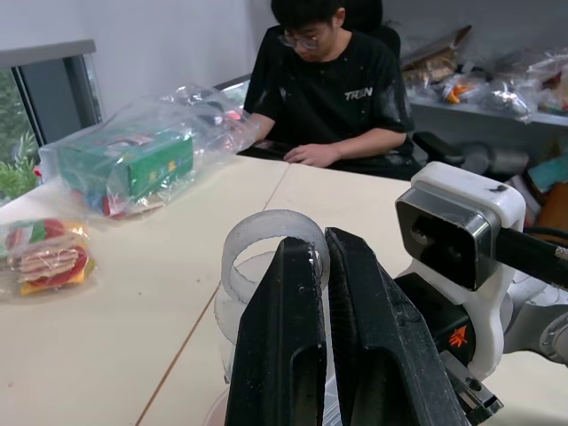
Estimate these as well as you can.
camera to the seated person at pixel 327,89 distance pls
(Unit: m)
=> ~1.040 metres
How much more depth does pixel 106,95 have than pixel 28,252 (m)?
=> ~0.519 metres
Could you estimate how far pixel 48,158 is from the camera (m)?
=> ~0.505 metres
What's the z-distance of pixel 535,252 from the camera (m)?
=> ~0.125 metres
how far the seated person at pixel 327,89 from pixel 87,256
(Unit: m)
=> ~0.849 metres
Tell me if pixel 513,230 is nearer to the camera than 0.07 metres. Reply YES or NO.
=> NO
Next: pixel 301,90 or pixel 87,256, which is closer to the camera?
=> pixel 87,256
